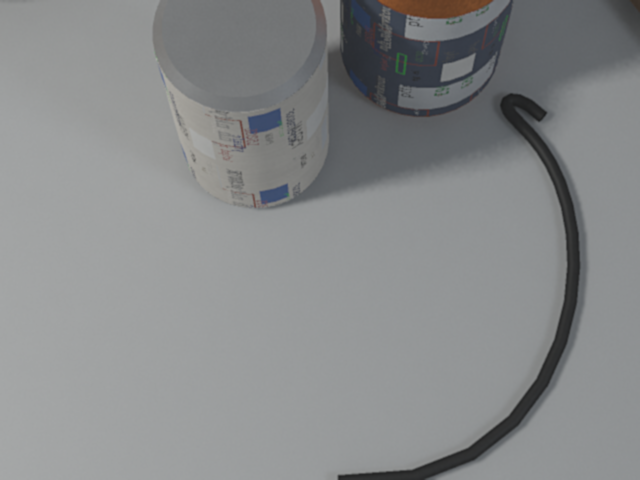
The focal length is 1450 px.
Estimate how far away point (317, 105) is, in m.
0.58
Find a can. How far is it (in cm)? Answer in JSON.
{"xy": [247, 93], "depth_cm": 53.6}
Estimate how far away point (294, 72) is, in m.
0.54
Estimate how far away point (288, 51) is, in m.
0.54
